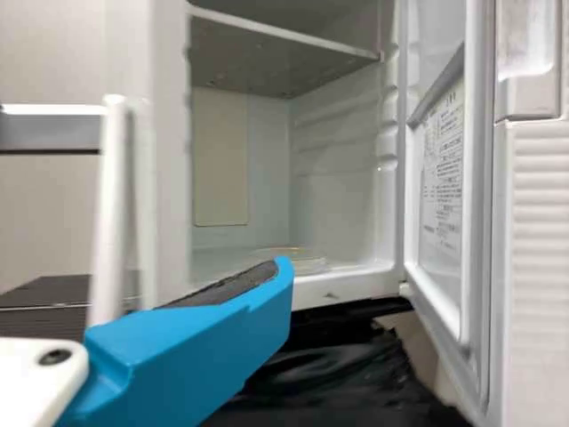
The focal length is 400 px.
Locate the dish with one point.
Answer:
[298,258]

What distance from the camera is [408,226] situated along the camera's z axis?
0.468 metres

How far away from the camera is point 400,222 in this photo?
0.471 metres
